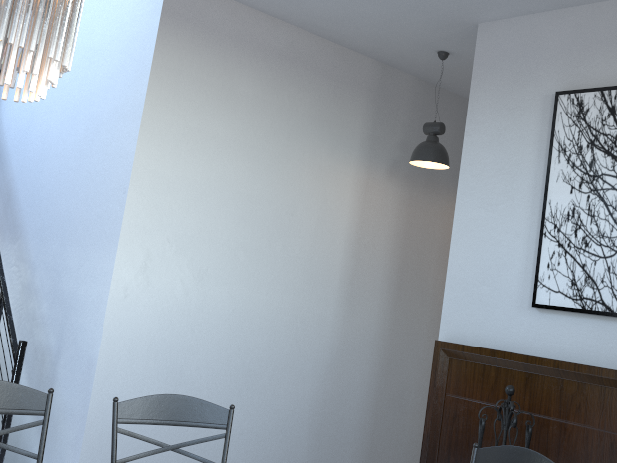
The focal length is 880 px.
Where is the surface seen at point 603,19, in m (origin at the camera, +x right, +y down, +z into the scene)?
(1.72, -1.23, 5.03)

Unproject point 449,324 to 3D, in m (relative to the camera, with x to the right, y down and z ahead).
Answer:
(0.88, 0.58, 5.54)

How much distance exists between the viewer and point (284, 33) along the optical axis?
6.34 metres

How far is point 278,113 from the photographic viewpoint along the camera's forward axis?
6.33m

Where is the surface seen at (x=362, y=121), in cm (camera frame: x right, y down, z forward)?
(43, -86, 689)

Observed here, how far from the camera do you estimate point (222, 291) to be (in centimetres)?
608

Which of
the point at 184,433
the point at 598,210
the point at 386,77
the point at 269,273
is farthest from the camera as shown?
the point at 386,77

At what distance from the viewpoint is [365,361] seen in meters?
6.99

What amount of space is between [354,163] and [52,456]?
299cm

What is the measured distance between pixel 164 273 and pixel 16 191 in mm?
1850

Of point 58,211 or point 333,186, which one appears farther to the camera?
point 333,186

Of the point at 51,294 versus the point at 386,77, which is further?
the point at 386,77

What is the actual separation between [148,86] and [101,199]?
0.82m

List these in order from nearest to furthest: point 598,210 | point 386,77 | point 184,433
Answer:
1. point 598,210
2. point 184,433
3. point 386,77

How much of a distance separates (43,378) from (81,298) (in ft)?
2.13

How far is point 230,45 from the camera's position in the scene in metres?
6.04

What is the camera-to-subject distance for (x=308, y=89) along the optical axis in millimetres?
6508

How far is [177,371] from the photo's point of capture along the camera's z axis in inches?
231

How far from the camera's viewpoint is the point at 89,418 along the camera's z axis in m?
5.48

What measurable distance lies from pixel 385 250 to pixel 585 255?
7.96 ft

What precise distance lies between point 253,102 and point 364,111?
1.09 m

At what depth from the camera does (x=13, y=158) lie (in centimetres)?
708

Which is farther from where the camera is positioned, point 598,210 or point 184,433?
point 184,433
